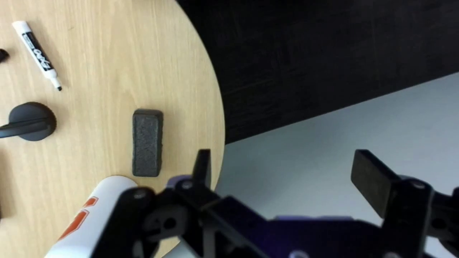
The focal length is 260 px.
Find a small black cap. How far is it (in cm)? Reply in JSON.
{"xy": [3, 55], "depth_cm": 42.8}
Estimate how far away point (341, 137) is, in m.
1.043
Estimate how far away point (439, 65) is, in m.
1.355
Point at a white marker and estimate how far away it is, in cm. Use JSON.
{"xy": [37, 55], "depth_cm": 42.9}
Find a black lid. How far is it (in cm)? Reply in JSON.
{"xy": [32, 121], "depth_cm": 43.4}
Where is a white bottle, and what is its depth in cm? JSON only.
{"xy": [90, 221], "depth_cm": 39.1}
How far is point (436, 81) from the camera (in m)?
1.332
